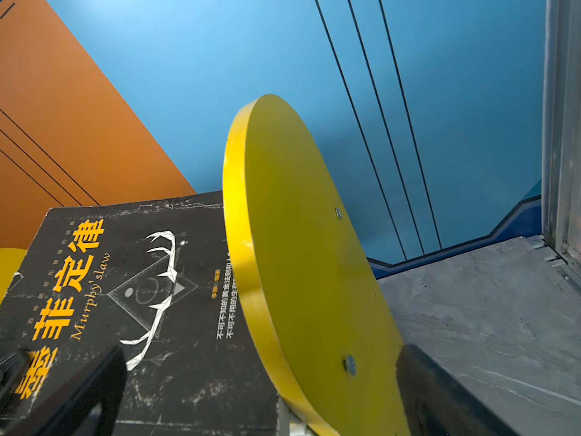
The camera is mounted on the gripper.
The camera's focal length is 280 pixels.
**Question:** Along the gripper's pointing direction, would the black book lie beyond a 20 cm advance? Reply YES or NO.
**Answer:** NO

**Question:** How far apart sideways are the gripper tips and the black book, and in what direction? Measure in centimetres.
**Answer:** left 9.3 cm

